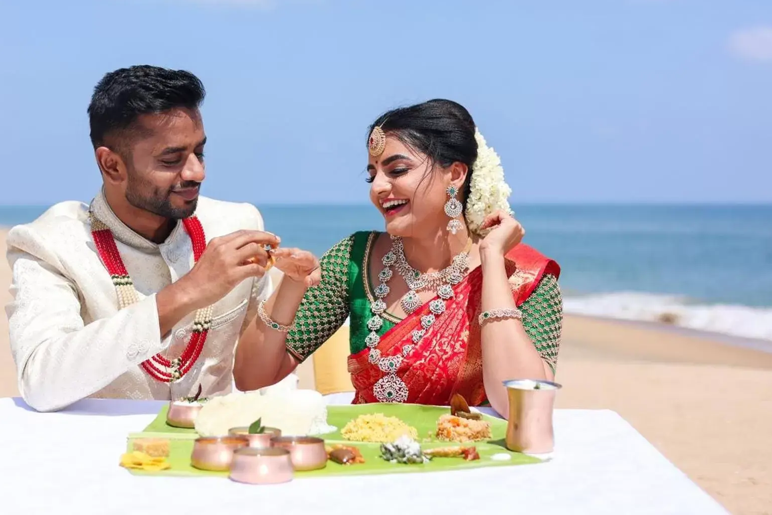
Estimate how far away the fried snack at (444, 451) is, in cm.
301.4
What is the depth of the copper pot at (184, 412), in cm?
343.0
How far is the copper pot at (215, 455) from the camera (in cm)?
288.5
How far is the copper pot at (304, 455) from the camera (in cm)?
287.9
